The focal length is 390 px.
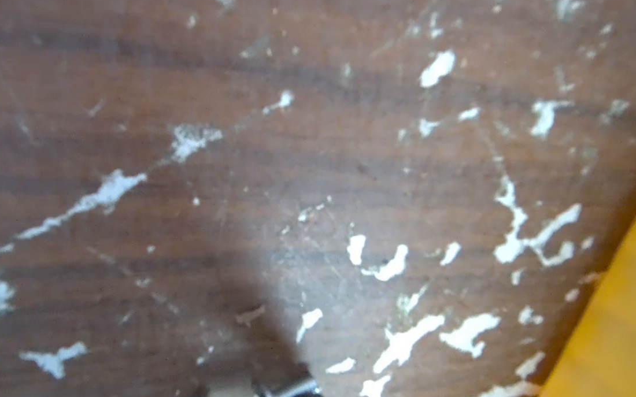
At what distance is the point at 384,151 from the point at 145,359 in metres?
0.068

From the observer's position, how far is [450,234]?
10.2cm

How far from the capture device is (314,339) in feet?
0.321

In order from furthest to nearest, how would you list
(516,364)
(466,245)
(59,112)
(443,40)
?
(516,364), (466,245), (443,40), (59,112)

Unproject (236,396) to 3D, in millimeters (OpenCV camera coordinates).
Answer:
(-21, 46, 96)

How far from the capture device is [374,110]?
3.22 inches

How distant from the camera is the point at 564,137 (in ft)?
0.340

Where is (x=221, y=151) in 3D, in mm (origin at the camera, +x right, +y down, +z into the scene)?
(-19, -8, 72)

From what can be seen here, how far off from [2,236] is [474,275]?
0.356 ft

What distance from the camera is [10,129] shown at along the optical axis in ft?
0.185

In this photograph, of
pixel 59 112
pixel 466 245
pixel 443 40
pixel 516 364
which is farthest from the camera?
pixel 516 364

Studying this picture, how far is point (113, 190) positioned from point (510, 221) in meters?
0.094

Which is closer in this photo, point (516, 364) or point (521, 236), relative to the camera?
point (521, 236)

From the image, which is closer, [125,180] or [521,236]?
[125,180]

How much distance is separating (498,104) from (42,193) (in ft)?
0.308

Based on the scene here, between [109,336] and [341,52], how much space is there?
0.072 meters

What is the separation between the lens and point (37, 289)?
6.7cm

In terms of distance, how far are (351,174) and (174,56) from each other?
0.138 ft

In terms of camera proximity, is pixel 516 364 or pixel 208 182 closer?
pixel 208 182

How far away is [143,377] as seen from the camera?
83 mm

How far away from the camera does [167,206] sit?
7.2 centimetres

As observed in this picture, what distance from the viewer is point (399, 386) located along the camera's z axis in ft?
0.381

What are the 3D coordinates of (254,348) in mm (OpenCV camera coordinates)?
(-16, 33, 92)
